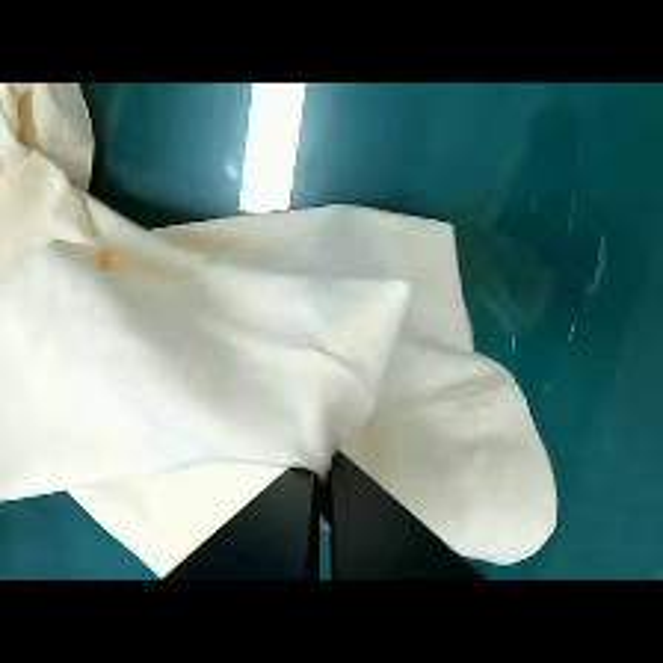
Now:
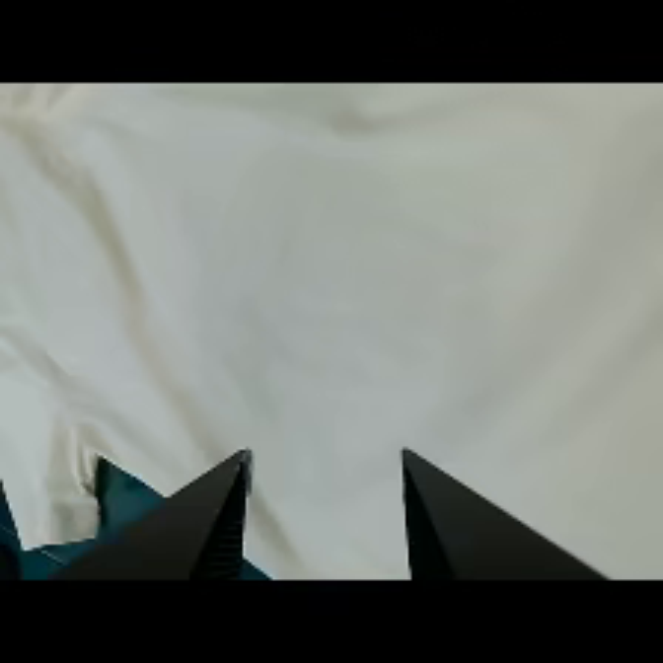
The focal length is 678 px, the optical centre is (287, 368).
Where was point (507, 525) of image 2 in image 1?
on the gripper
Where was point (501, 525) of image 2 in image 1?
on the gripper
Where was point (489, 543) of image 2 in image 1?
on the gripper
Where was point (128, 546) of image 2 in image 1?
on the gripper
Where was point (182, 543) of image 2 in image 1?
on the gripper
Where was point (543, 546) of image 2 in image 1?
on the gripper
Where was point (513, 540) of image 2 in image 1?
on the gripper
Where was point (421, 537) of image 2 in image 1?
on the gripper
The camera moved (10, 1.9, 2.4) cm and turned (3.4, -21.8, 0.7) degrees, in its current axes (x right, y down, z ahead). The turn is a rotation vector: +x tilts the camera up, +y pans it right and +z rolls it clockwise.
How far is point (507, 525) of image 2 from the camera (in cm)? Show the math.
Same point in image 1: it moves with the camera, so can't triangulate
Depth ≈ 12.1 cm
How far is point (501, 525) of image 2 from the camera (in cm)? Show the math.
Same point in image 1: it moves with the camera, so can't triangulate
Depth ≈ 12.0 cm
